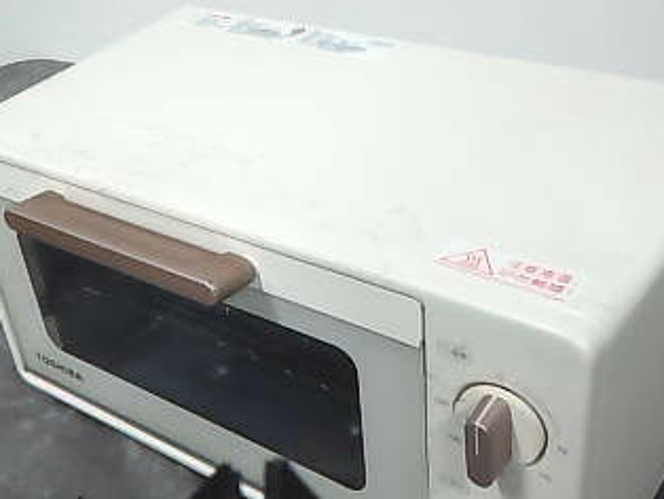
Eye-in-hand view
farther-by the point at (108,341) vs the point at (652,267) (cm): 15.7
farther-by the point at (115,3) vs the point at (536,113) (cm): 55.0
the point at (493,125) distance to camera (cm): 44.8
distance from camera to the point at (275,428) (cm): 45.1
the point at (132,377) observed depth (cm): 50.7
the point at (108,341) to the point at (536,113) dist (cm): 25.0
